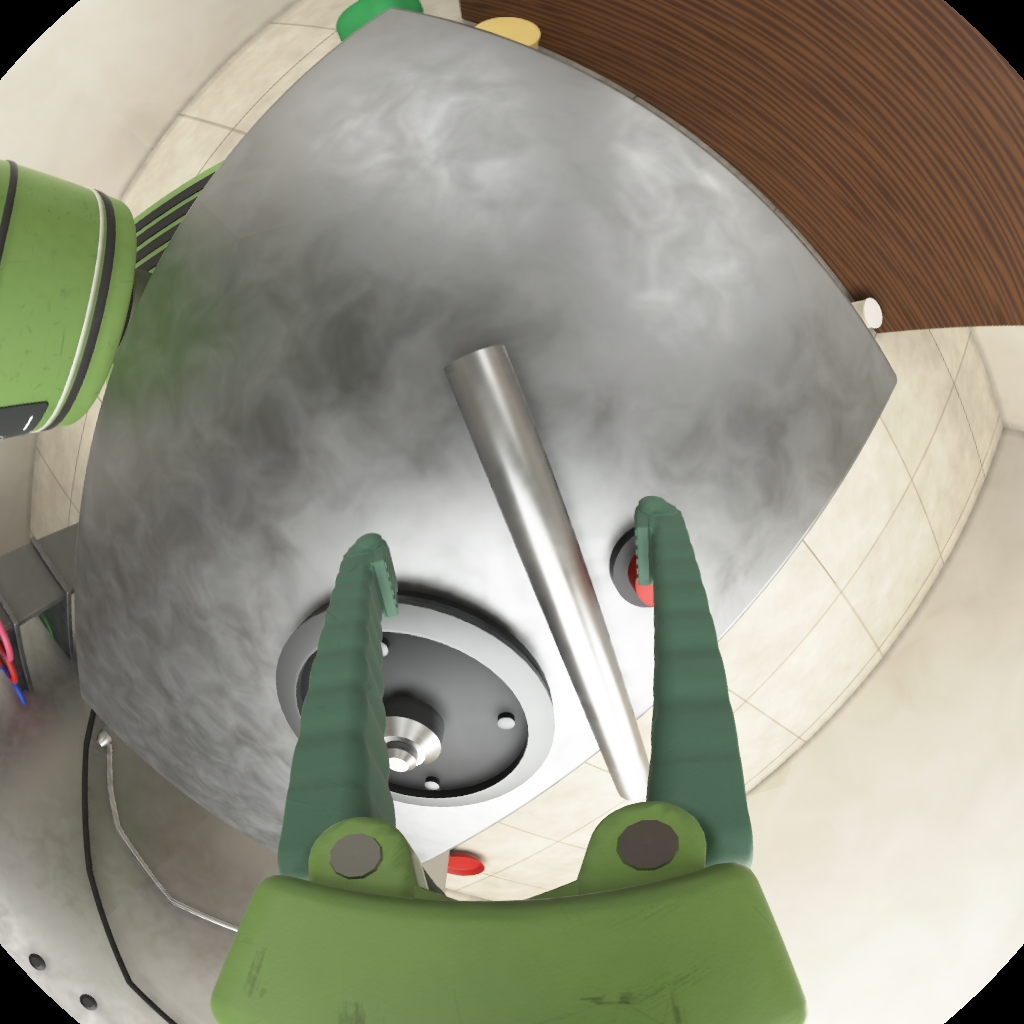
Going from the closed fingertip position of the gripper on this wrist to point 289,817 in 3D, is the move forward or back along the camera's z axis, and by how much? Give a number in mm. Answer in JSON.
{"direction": "back", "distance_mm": 179}

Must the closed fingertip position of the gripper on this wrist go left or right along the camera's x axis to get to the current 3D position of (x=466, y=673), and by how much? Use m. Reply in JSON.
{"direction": "left", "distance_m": 0.040}

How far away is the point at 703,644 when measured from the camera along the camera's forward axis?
95 millimetres

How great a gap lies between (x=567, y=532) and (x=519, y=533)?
33 mm

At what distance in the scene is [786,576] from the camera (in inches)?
47.41

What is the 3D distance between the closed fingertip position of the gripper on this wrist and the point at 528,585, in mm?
101

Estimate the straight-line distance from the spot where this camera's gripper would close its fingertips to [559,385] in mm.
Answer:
129

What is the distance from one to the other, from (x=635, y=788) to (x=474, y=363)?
0.43m

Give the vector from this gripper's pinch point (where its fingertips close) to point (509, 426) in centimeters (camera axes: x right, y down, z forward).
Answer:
(-0.2, -7.4, 1.7)

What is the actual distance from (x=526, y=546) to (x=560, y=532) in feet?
0.08

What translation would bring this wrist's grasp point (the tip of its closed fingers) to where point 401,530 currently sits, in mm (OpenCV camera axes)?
(-88, -6, 80)

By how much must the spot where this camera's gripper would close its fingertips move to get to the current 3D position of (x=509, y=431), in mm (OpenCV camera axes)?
(-2, -71, 18)

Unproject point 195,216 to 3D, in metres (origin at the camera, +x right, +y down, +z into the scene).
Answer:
(-0.309, -0.289, 0.230)

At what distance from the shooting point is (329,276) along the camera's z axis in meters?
0.26

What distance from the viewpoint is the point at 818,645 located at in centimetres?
129.4

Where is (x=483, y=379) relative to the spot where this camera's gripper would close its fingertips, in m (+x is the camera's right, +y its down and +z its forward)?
(-0.018, -0.103, 0.009)

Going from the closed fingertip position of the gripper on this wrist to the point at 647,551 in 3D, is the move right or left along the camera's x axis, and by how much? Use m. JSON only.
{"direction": "right", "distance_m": 0.066}

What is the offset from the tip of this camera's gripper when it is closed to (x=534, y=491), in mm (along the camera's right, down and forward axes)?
(14, -34, 28)

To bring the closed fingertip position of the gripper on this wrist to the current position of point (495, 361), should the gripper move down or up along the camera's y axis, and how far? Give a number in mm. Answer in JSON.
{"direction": "up", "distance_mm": 116}

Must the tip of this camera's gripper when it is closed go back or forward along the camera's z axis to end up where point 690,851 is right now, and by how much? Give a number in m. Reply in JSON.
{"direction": "back", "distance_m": 0.193}
